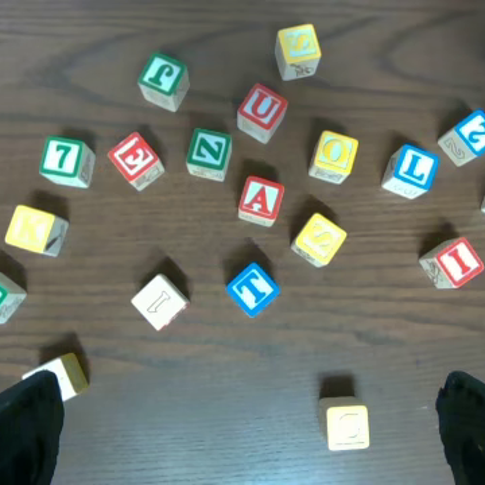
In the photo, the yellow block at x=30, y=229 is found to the left of the gripper.
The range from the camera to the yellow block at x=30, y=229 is 32.6 cm.
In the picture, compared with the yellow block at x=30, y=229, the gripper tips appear lower.
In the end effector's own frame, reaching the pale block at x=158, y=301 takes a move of 6.5 cm left, 10.8 cm down and 20.0 cm forward.
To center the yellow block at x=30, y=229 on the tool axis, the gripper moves 16.2 cm left and 6.2 cm down.
